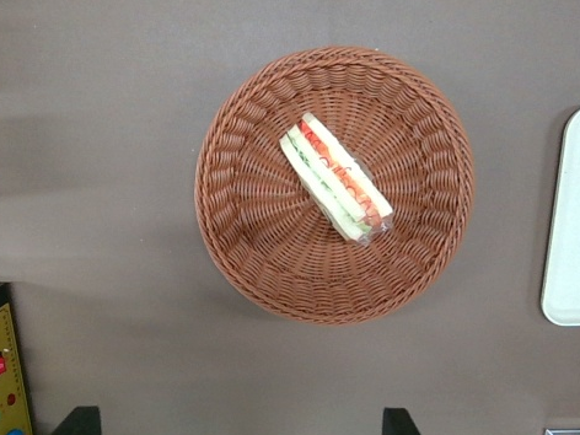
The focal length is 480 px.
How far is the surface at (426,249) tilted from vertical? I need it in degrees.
30°

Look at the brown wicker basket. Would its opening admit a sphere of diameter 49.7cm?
no

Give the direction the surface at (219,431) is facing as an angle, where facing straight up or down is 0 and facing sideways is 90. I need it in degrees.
0°

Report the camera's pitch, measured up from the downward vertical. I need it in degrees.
11°

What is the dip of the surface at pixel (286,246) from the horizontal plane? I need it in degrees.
2°

